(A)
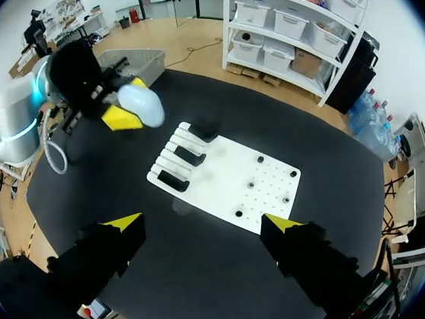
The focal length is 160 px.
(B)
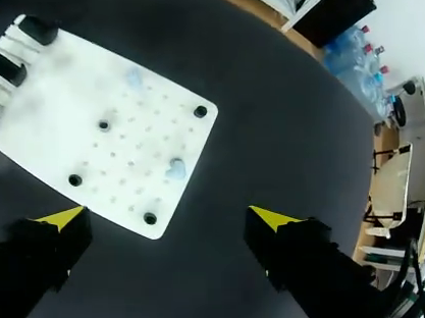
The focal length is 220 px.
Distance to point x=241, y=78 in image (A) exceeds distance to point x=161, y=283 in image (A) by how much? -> 132.4 centimeters
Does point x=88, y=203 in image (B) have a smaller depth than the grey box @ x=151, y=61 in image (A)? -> yep
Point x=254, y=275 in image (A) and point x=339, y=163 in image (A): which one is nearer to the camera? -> point x=254, y=275 in image (A)
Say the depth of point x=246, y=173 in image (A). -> 32.1 centimeters
